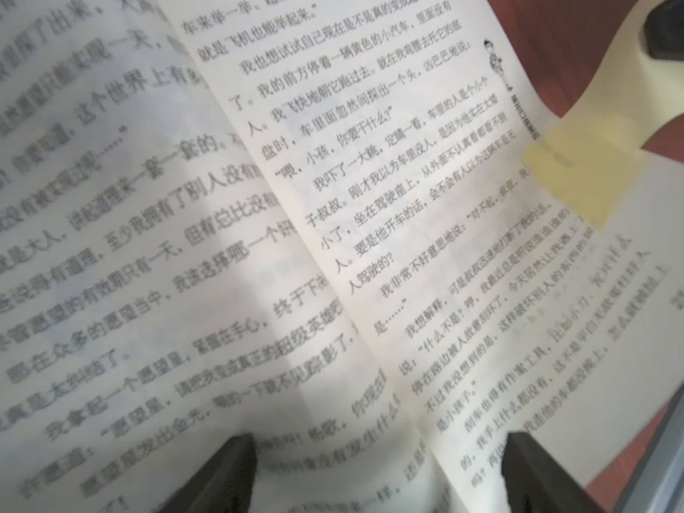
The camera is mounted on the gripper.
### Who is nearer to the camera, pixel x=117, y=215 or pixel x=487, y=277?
pixel x=117, y=215

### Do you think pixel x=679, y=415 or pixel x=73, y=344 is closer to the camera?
pixel x=73, y=344

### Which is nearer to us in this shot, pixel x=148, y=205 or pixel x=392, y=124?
pixel x=148, y=205

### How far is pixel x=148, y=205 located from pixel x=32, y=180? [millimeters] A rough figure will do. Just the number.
28

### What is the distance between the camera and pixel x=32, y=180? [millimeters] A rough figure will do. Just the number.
94

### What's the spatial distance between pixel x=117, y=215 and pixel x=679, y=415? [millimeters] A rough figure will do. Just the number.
270

